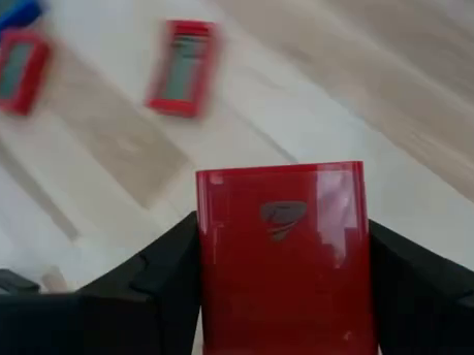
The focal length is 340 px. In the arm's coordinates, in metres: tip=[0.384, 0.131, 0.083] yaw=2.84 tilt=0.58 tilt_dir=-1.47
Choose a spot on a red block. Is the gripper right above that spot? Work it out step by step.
Red block: at (286, 257)
Going straight down, the gripper lands at: (281, 227)
Offset right in the image: about 0.006 m
Offset up in the image: about -0.008 m
Image right, in the arm's axes = (cos(yaw), sin(yaw)) = (cos(2.84), sin(2.84)) = (-0.955, 0.297)
Image up, in the arm's axes = (-sin(yaw), cos(yaw)) = (-0.297, -0.955)
Move = offset right * image right + offset up * image up = 0.006 * (-0.955, 0.297) + (-0.008) * (-0.297, -0.955) = (-0.003, 0.009) m
New position = tip + move = (0.384, 0.131) + (-0.003, 0.009) = (0.381, 0.140) m
Distance to move = sqrt((-0.003)^2 + 0.009^2) = 0.009 m
Lined up (within 0.02 m)? 0.009 < 0.02, so yes
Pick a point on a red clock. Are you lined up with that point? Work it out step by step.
Red clock: at (181, 68)
Going straight down, the gripper lands at: (281, 227)
Offset right in the image: about -0.079 m
Offset up in the image: about 0.105 m
Image right, in the arm's axes = (cos(yaw), sin(yaw)) = (cos(2.84), sin(2.84)) = (-0.955, 0.297)
Image up, in the arm's axes = (-sin(yaw), cos(yaw)) = (-0.297, -0.955)
Move = offset right * image right + offset up * image up = -0.079 * (-0.955, 0.297) + 0.105 * (-0.297, -0.955) = (0.044, -0.124) m
New position = tip + move = (0.384, 0.131) + (0.044, -0.124) = (0.428, 0.007) m
Distance to move = sqrt(0.044^2 + (-0.124)^2) = 0.132 m
Lined up (within 0.02 m)? 0.132 >= 0.02, so no
